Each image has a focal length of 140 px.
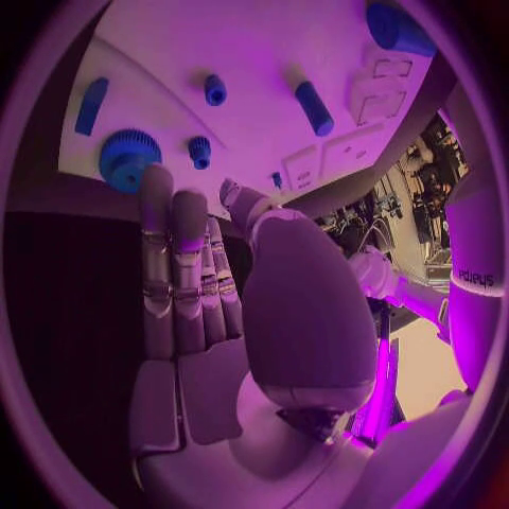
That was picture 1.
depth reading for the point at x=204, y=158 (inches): 4.8
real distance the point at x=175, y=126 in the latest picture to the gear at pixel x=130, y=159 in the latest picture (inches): 1.8
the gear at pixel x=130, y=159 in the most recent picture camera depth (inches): 3.4
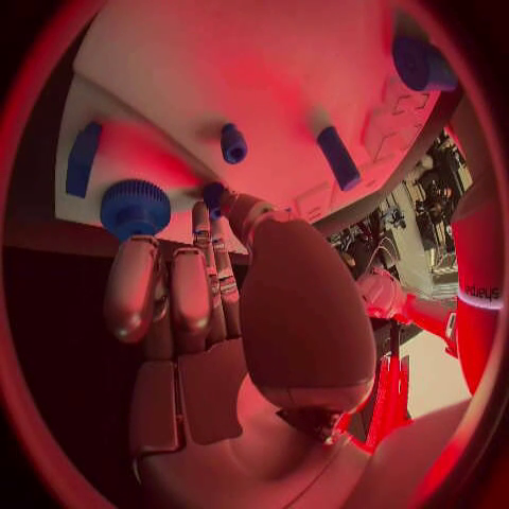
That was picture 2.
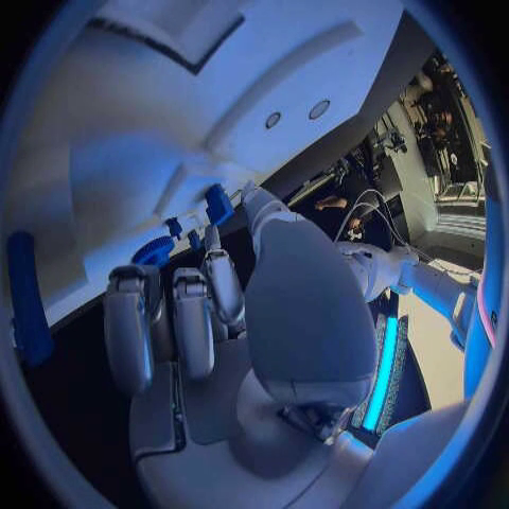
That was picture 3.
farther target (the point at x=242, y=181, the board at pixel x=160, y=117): point at x=242, y=181
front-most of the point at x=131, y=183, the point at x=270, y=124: point at x=131, y=183
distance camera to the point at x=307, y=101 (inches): 2.8
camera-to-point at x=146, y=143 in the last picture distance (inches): 1.9
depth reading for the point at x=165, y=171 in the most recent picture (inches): 2.9
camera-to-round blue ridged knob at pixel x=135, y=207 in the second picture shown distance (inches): 3.4
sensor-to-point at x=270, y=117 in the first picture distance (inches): 4.6
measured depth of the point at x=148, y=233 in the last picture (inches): 5.1
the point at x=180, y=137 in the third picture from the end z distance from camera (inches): 4.3
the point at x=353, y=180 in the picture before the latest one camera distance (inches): 3.1
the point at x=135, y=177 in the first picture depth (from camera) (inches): 3.9
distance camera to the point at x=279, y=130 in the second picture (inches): 3.2
